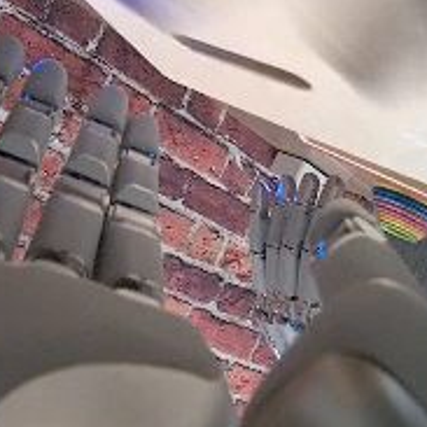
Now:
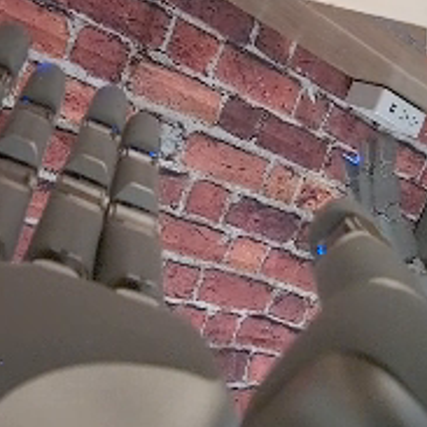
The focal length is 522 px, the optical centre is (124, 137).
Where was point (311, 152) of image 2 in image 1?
[236, 216]
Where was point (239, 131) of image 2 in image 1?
[166, 191]
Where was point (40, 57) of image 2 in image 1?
out of view
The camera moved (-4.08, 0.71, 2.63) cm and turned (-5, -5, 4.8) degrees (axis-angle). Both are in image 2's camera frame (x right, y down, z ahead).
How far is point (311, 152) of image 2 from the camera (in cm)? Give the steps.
Same point in image 1: (236, 216)
Lens distortion: small, but non-square pixels can throw off triangulation
Depth: about 103.8 cm
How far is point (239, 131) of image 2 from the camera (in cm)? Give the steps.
Same point in image 1: (166, 191)
Lens distortion: small, but non-square pixels can throw off triangulation
Depth: about 93.7 cm
